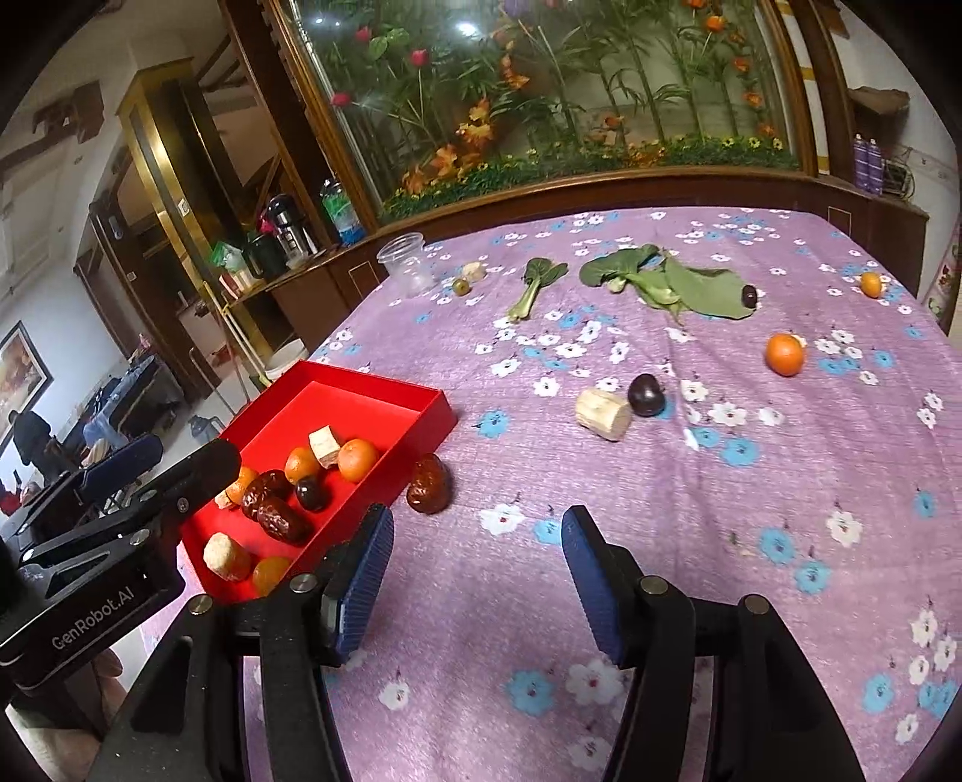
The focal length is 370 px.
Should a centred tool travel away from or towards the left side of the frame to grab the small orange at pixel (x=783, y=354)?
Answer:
Away from.
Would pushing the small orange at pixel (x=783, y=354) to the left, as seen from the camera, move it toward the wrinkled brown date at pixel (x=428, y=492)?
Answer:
Yes.
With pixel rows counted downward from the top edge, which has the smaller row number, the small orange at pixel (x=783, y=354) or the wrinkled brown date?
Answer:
The small orange.
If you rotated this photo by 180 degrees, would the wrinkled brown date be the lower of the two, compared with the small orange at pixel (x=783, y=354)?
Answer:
No.
